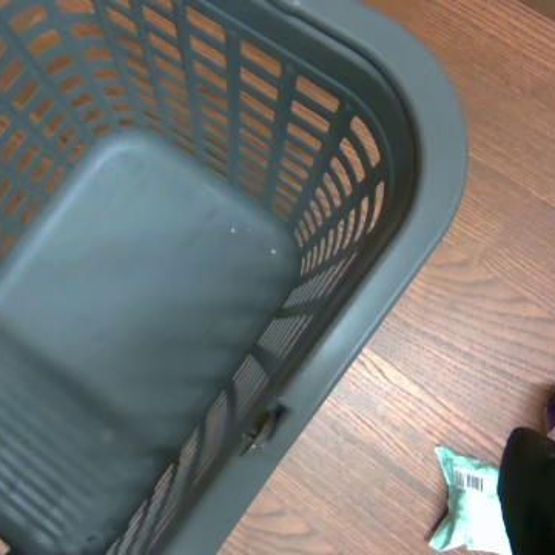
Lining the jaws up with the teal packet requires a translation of 20.5 cm right and 29.9 cm down.
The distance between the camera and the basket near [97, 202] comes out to 48.6 cm.
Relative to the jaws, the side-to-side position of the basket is 12.7 cm left.
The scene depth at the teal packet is 41.9 cm.
